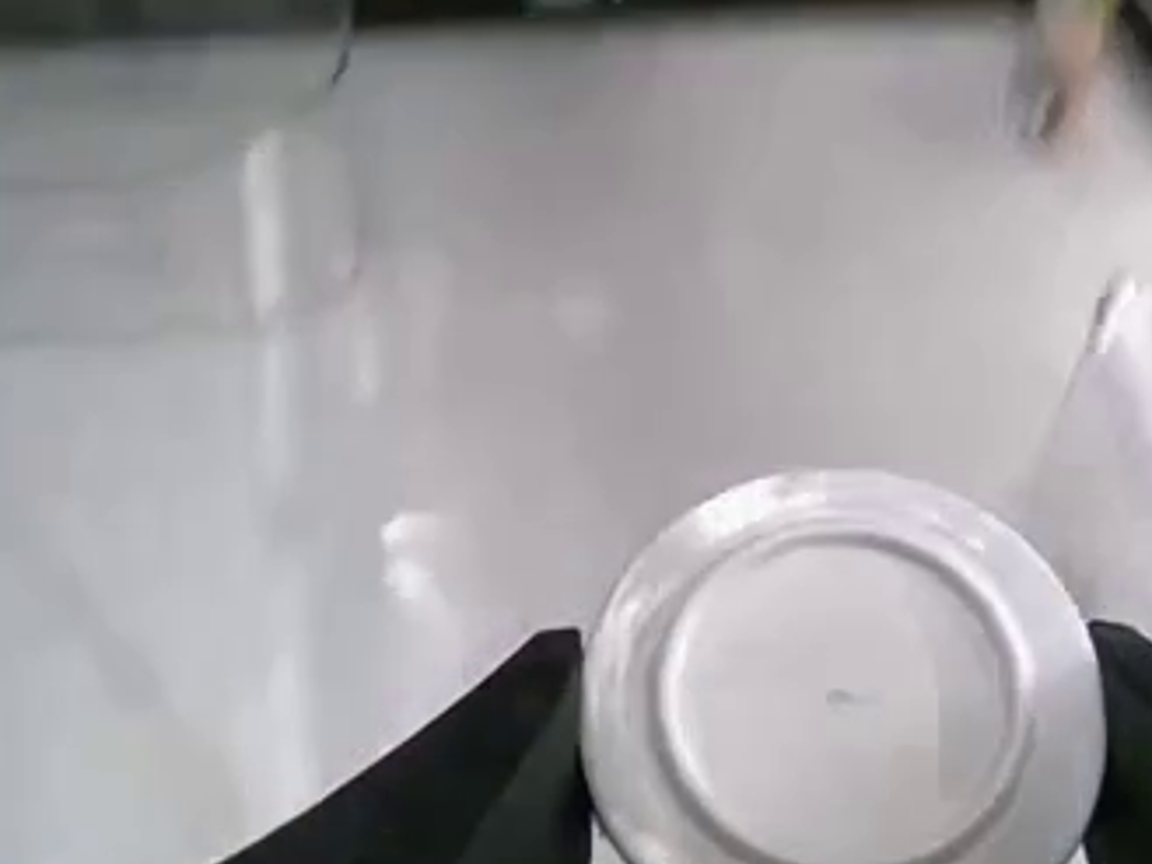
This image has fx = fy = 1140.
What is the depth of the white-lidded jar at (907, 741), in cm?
9.0
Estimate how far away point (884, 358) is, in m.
0.495
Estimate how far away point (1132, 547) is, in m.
0.455
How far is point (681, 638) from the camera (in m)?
0.091
